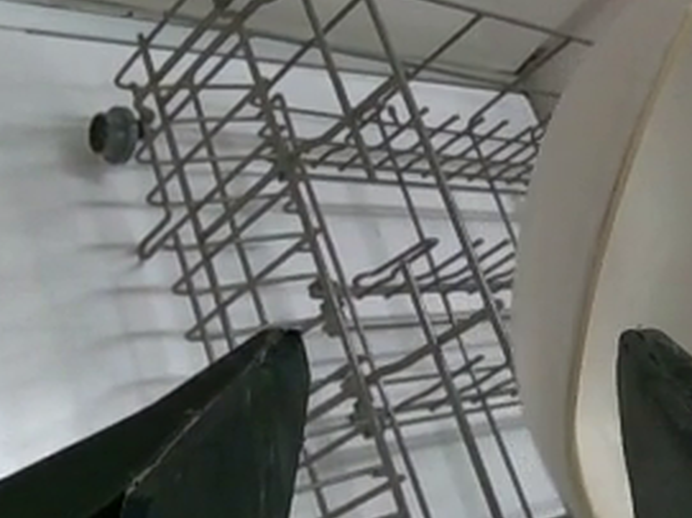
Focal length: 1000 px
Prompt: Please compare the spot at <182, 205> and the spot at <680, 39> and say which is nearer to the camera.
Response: The spot at <680, 39>.

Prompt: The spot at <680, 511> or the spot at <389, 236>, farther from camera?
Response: The spot at <389, 236>.

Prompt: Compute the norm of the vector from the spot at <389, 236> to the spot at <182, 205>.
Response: 7.5 inches.

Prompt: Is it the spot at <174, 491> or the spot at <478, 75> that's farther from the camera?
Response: The spot at <478, 75>.

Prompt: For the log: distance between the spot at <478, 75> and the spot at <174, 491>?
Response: 37.6 inches.

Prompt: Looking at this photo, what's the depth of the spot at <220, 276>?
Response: 25.5 inches.

